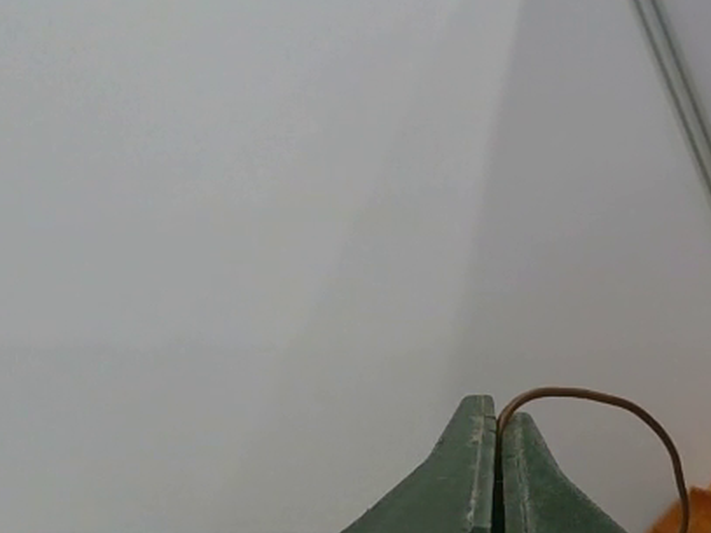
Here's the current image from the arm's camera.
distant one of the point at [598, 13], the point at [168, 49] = the point at [598, 13]
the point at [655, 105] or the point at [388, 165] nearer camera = the point at [388, 165]
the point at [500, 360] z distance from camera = 89.3 cm
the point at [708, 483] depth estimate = 102.9 cm
